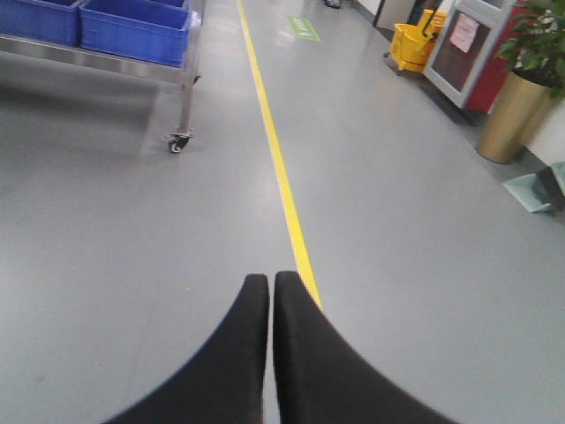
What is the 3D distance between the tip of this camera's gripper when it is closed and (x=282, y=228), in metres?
1.638

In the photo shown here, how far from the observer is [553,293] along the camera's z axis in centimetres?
182.3

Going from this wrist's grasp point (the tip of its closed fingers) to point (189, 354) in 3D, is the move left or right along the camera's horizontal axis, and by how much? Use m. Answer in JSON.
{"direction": "left", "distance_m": 0.230}

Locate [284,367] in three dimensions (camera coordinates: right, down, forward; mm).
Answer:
(3, 36, 91)

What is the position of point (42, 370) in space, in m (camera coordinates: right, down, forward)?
(-0.566, 0.438, 1.081)

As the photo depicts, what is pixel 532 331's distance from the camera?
1.602 metres

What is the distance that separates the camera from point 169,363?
1173 mm

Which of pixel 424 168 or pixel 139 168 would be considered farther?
pixel 424 168

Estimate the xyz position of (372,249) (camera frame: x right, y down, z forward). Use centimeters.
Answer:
(40.4, 23.1, 177.6)

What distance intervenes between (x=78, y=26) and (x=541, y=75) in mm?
2442

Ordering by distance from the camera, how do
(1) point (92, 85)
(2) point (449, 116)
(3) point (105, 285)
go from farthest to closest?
(2) point (449, 116), (1) point (92, 85), (3) point (105, 285)

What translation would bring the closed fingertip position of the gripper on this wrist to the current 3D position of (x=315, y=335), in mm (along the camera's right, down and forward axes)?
(8, -3, -36)

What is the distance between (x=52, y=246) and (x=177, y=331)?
0.512 m

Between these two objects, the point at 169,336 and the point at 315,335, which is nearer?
the point at 315,335

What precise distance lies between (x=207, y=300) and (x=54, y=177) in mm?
815

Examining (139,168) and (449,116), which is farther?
(449,116)

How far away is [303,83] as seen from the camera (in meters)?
3.171

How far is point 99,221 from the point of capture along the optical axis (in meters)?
1.550

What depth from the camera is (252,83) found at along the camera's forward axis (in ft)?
9.668

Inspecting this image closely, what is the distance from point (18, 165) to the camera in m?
1.698

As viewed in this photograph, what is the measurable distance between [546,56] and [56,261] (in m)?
2.574

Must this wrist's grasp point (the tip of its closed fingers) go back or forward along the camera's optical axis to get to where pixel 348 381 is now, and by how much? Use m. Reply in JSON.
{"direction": "back", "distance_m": 0.052}

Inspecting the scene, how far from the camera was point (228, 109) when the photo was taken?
2529mm

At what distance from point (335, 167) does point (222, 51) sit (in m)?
1.573

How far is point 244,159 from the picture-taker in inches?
83.76

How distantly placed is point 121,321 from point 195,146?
3.459ft

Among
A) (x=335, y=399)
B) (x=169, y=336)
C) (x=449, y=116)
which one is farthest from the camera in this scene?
(x=449, y=116)
